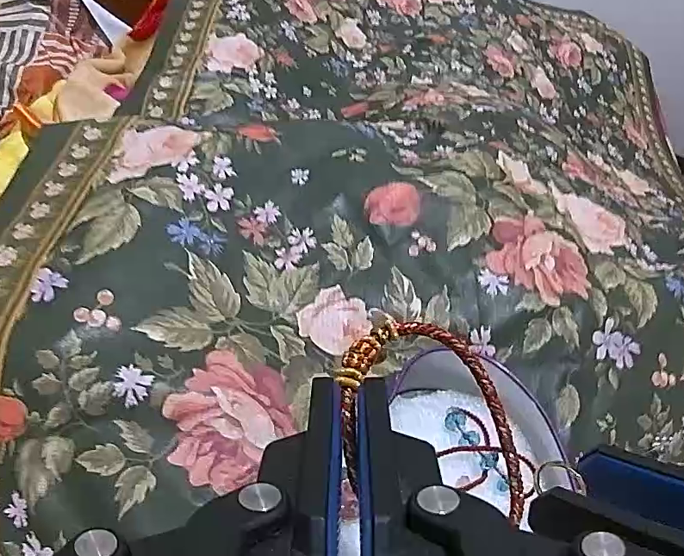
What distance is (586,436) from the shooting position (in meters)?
0.212

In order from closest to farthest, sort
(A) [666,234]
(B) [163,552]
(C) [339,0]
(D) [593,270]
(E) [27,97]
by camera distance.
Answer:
(B) [163,552] → (D) [593,270] → (A) [666,234] → (C) [339,0] → (E) [27,97]

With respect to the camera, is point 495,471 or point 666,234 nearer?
point 495,471

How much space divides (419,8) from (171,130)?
0.498m

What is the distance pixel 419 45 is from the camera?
0.567 metres

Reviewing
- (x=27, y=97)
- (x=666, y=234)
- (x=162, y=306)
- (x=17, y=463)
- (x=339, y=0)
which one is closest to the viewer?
(x=17, y=463)

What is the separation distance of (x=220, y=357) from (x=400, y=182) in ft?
0.418

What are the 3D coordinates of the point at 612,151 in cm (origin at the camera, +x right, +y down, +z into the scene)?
(36.5, -16.9, 63.4)

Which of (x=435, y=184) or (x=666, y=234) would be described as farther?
(x=666, y=234)

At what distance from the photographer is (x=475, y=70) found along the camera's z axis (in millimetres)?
584

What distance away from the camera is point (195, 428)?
17.4 cm

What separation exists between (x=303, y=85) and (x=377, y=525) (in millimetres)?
466

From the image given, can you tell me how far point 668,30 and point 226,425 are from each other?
1.901 meters

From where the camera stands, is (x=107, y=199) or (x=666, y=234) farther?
(x=666, y=234)

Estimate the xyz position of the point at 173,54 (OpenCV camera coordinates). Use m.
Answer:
(-0.160, -0.209, 0.450)

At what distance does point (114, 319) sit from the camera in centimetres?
19.1

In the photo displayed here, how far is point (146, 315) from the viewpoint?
19.9cm

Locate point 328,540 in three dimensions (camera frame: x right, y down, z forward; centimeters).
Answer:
(-0.2, 4.0, 7.4)

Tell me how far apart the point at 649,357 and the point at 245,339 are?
0.194 meters

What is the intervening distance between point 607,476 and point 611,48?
0.813 metres

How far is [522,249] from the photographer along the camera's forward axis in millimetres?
250

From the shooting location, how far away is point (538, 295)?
0.234m

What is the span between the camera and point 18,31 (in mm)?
697
